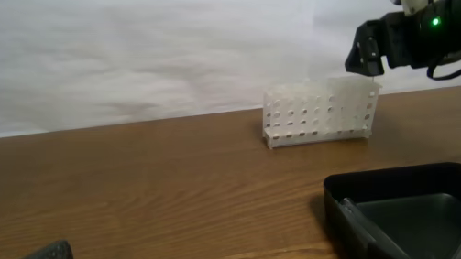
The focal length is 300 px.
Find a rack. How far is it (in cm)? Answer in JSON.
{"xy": [320, 115], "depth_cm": 47.8}
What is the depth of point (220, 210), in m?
0.373
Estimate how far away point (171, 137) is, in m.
0.552
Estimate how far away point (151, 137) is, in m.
0.556
